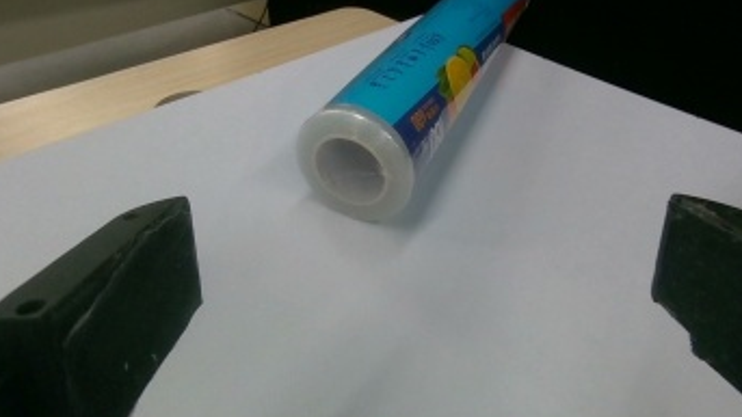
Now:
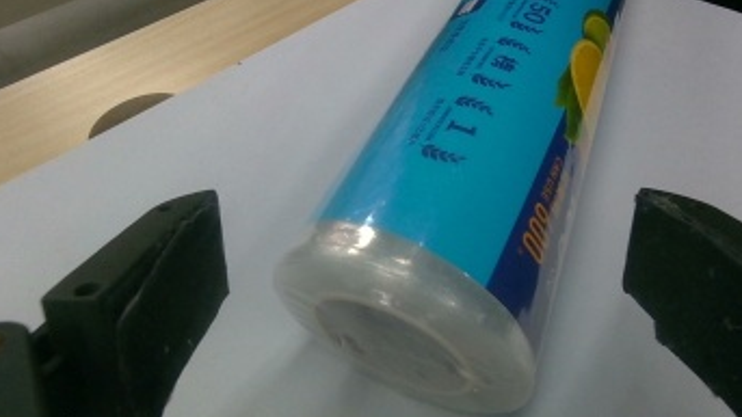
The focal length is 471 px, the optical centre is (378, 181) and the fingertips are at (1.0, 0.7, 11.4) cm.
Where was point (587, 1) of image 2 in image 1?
[462, 40]
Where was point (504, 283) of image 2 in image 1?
[401, 129]
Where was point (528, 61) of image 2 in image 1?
[424, 58]
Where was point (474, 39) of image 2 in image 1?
[401, 48]
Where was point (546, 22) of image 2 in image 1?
[436, 45]
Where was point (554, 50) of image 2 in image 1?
[438, 56]
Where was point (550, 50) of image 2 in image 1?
[436, 56]
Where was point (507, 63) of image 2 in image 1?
[413, 58]
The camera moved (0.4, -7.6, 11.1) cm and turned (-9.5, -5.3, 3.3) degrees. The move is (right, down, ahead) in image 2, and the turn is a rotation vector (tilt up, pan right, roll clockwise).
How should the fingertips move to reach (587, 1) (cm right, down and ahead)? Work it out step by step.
Match in image 1: (462, 40)
Lens distortion: small
Without the rotation = (462, 40) rotated by (9.5, 5.3, -3.3) degrees = (504, -61)
Parallax in x = 504 − 587 = -83 px
Pixels from centre = 504 − 378 = 126 px
Depth = (focal length × move right − pixels from centre × move ahead) / parallax = (471 × 0.4 − 126 × 11.1) / (-83) = (188.4 − 1398.6) / (-83) = -1210.2 / (-83) = 14.6 cm
Right of the camera = (x − centre x) × depth / focal length = (587 − 378) × 14.6 / 471 = 6.5 cm
Down from the camera = (y − centre y) × depth / focal length = (1 − 181) × 14.6 / 471 = -5.6 cm
Offset = (right, down, depth) − fingertips = (6.5, -5.6, 14.6) − (1.0, 0.7, 11.4) = (5.5, -6.3, 3.2) cm
Between the fingers? no
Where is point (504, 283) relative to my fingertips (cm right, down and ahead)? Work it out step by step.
Match in image 1: (401, 129)
Lens distortion: small
Without the rotation = (401, 129) rotated by (9.5, 5.3, -3.3) degrees = (441, 44)
Parallax in y = 44 − 283 = -239 px
Pixels from centre = 44 − 181 = -137 px
Depth = (focal length × move down − pixels from centre × move ahead) / parallax = (471 × (-7.6) − (-137) × 11.1) / (-239) = (-3579.6 − (-1520.7)) / (-239) = -2058.9 / (-239) = 8.6 cm
Right of the camera = (x − centre x) × depth / focal length = (504 − 378) × 8.6 / 471 = 2.3 cm
Down from the camera = (y − centre y) × depth / focal length = (283 − 181) × 8.6 / 471 = 1.9 cm
Offset = (right, down, depth) − fingertips = (2.3, 1.9, 8.6) − (1.0, 0.7, 11.4) = (1.3, 1.2, -2.8) cm
Between the fingers? maybe
